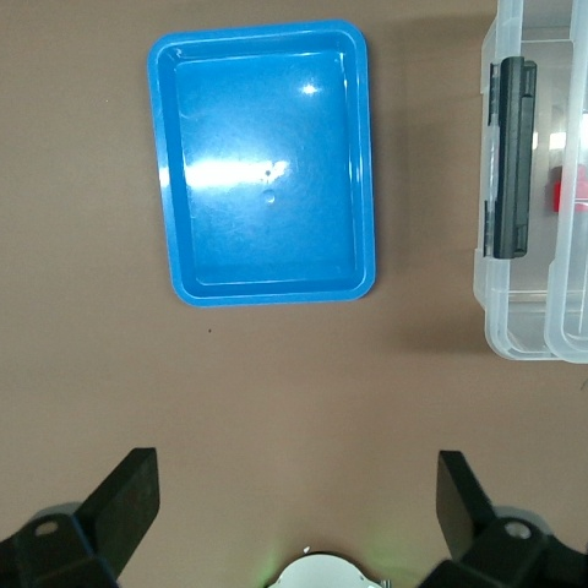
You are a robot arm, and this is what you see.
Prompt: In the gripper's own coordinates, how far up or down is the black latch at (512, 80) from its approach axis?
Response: Up 9.2 inches.

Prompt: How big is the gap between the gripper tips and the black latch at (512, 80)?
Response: 15.8 inches.

